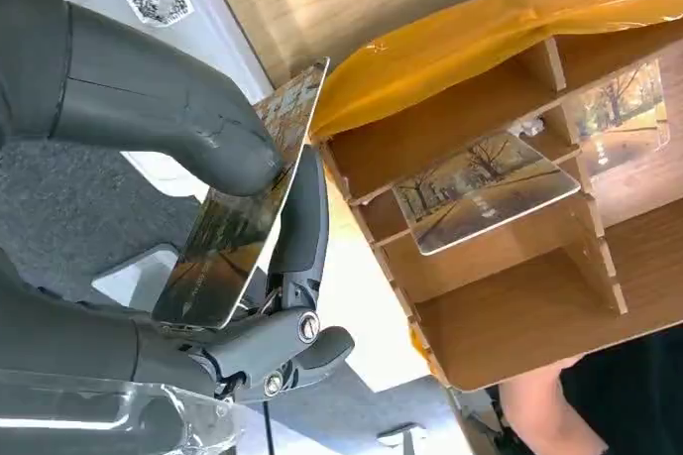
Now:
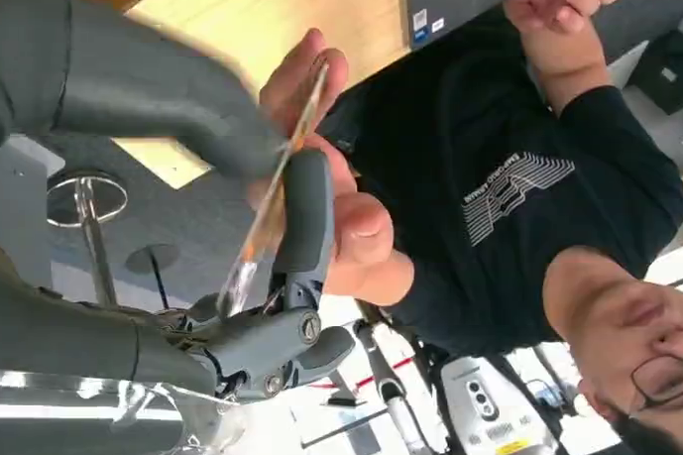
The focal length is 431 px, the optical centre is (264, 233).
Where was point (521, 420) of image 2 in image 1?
out of view
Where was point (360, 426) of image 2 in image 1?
out of view
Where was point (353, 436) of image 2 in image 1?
out of view
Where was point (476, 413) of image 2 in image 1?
out of view
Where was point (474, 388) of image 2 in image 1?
out of view
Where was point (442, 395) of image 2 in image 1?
out of view
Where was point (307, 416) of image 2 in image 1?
out of view
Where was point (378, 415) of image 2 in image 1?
out of view
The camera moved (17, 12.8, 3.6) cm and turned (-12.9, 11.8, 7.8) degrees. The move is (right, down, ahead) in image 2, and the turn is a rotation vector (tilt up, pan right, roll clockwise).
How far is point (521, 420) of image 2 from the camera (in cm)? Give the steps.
In image 1: out of view, so can't triangulate
Estimated depth ≈ 138.1 cm
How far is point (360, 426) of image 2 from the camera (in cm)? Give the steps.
In image 1: out of view, so can't triangulate
Estimated depth ≈ 497.1 cm
